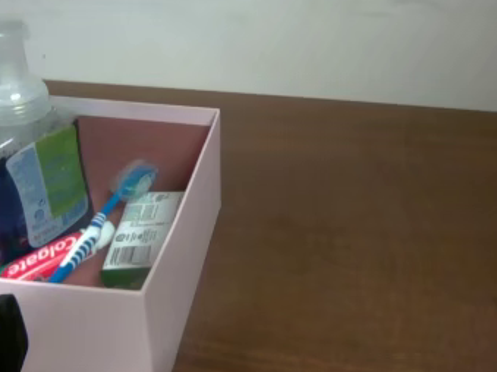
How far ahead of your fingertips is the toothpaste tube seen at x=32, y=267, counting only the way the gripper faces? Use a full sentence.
The fingertips would draw even with the toothpaste tube seen at x=32, y=267 after a forward move of 18.4 cm.
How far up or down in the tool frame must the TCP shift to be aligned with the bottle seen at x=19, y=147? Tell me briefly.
Go 5.5 cm down.
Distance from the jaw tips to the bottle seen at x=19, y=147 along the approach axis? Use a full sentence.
Depth-wise, along the approach, the bottle seen at x=19, y=147 lies in front of the fingers by 20.2 cm.
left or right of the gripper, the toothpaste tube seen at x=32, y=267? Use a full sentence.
The side of the gripper that the toothpaste tube seen at x=32, y=267 is on is the left.
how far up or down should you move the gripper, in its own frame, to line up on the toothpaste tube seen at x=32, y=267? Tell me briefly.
Shift 13.6 cm down.
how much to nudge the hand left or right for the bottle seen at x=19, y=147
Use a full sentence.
In the left-right direction, the bottle seen at x=19, y=147 is displaced from the claw by 15.0 cm to the left.
